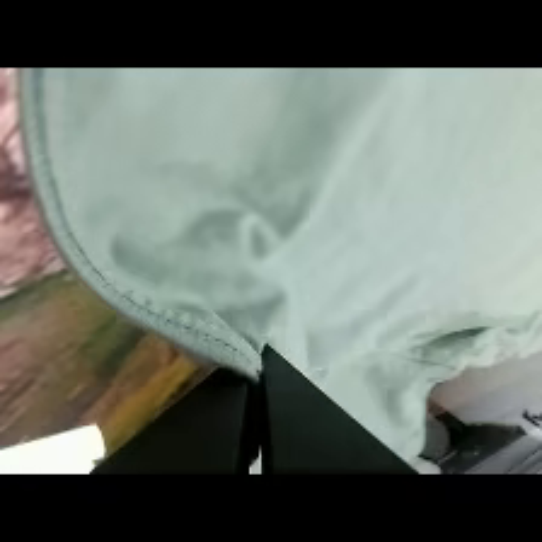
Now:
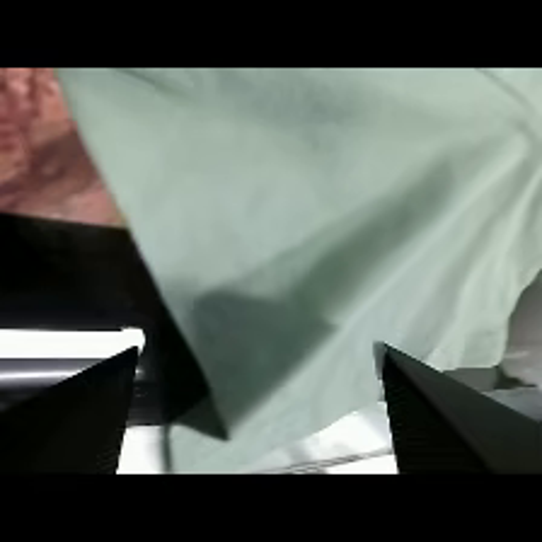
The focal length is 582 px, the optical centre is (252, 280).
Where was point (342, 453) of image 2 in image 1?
out of view
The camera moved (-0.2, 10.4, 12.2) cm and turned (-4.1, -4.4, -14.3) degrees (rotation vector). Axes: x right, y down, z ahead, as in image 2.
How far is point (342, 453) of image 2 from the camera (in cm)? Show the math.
In image 1: out of view, so can't triangulate
Depth ≈ 29.6 cm
